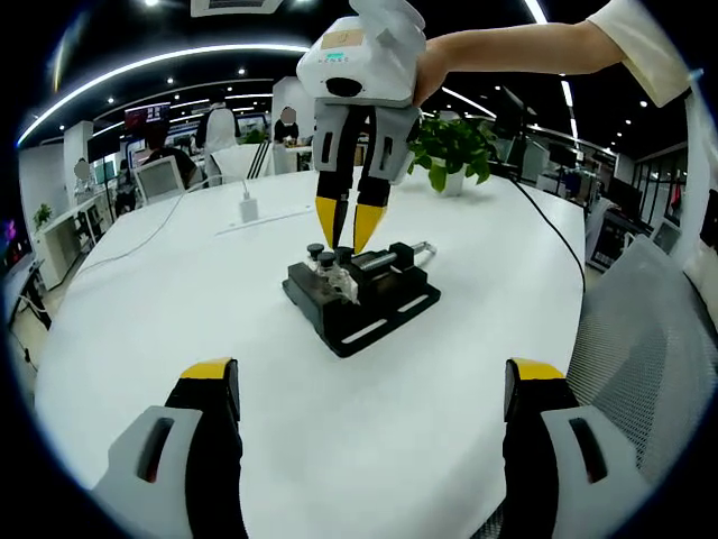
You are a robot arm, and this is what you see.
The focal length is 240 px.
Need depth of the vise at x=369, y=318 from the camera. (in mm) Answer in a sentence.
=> That's 240mm.
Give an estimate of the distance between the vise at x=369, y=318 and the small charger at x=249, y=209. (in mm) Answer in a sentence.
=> I'd say 373mm.
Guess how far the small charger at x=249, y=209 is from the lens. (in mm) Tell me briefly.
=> About 454mm from the camera.
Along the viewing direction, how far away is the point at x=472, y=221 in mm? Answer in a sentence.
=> It's 550mm away.
